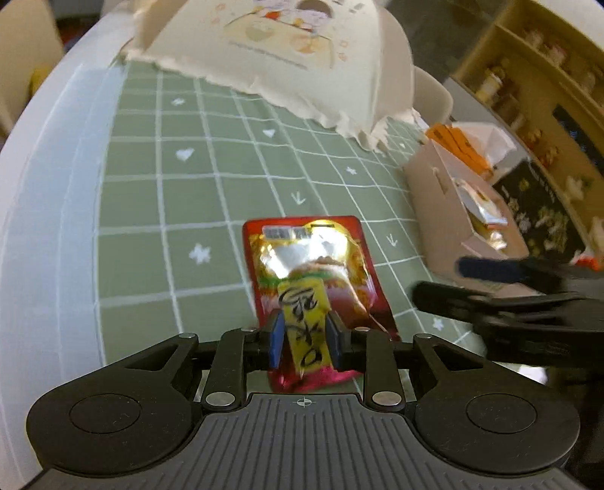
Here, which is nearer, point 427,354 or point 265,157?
point 427,354

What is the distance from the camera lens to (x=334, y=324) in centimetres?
11.6

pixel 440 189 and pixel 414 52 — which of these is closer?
pixel 440 189

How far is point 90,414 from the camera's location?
0.043 m

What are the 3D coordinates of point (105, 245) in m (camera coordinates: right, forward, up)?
(-0.124, 0.147, 0.002)

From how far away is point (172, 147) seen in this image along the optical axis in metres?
0.218

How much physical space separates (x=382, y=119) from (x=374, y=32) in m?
0.184

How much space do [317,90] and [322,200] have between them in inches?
7.90

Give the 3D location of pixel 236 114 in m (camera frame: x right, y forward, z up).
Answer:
(-0.075, 0.286, 0.151)

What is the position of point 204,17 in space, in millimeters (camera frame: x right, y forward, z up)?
(-140, 282, 329)

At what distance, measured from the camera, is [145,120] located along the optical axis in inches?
8.75

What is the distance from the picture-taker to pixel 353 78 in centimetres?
35.7

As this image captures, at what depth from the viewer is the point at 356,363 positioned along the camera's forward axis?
0.304 ft

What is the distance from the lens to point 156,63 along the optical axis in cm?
28.3

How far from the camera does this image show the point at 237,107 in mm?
299

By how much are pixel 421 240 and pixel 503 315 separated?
210 mm

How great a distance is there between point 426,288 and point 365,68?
1.159 ft

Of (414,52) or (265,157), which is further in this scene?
(414,52)

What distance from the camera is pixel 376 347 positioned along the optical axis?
8.4cm

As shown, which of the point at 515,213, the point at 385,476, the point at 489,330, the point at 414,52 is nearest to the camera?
the point at 385,476

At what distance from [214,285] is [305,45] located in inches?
14.03

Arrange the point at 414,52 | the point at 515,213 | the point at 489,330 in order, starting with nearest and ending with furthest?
1. the point at 489,330
2. the point at 515,213
3. the point at 414,52
